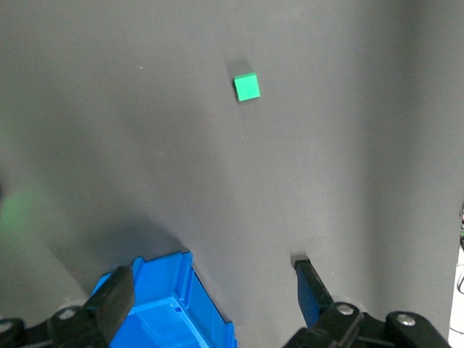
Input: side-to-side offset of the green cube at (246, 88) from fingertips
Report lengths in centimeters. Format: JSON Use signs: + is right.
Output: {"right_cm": 3.1}
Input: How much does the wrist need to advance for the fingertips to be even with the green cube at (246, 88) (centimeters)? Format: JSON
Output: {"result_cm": 33.3}
